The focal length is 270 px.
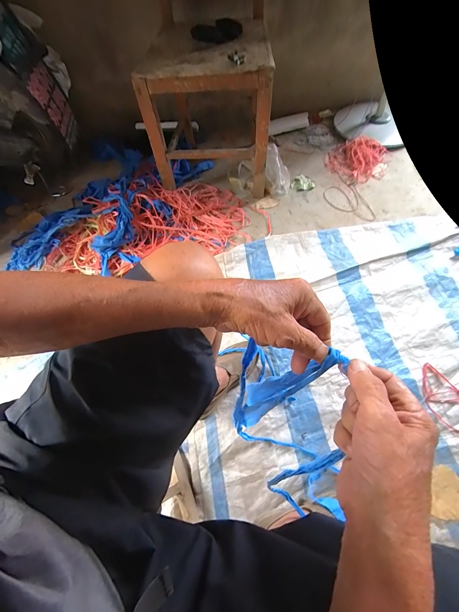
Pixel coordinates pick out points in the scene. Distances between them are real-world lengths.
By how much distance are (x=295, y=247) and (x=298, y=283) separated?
0.842 m

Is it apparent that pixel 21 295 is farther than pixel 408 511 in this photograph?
Yes

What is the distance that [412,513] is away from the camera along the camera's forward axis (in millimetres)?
180

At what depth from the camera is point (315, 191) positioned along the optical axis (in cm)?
124.3

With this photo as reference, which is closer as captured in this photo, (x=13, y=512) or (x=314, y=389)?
(x=13, y=512)

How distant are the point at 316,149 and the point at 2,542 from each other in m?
1.726

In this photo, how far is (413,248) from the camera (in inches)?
40.71

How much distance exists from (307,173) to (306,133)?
0.353 meters

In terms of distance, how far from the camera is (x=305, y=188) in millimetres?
1250

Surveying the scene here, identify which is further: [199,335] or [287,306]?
[199,335]

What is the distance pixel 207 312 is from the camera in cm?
23.8

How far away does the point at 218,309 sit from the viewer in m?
0.238

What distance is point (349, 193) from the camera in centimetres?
123.0

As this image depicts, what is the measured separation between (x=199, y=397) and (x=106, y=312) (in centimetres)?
21.2

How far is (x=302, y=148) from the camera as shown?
1.447m

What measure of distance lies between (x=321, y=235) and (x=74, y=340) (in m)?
1.015

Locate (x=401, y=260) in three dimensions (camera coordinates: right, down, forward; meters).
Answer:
(0.644, -0.173, 1.004)

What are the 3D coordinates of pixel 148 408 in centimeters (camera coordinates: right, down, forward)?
(-9.8, 12.5, 32.6)

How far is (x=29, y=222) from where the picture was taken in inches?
52.46

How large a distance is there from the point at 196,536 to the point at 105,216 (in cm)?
111.5

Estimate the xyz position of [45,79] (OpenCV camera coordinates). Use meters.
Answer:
(-0.723, -0.886, 1.047)

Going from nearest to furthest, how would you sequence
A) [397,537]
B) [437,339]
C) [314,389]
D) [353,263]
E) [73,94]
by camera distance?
[397,537]
[314,389]
[437,339]
[353,263]
[73,94]

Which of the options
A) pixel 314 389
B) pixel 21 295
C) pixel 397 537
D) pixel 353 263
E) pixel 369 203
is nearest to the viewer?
pixel 397 537
